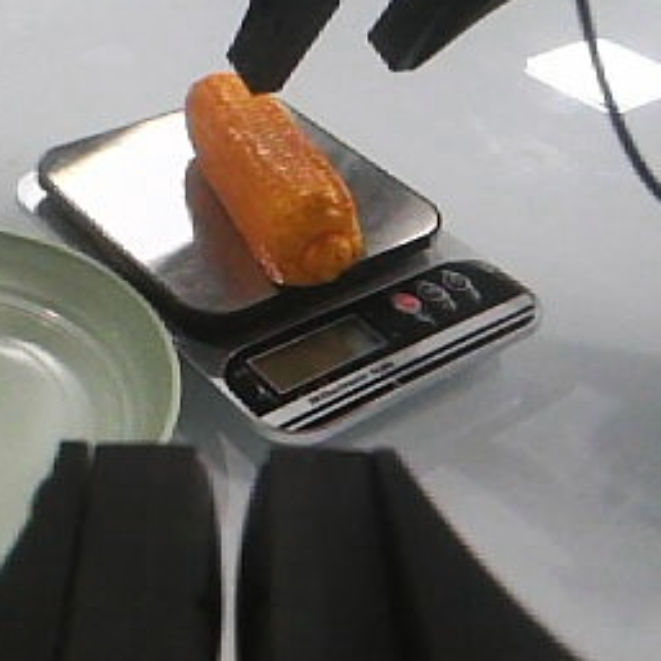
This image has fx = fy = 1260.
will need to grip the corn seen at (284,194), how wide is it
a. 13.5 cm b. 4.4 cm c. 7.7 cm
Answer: b
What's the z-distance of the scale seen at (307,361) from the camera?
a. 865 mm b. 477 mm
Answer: b
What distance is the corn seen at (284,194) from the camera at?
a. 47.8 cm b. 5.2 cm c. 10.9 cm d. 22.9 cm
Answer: a
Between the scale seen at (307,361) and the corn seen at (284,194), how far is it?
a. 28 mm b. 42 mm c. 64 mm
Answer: c
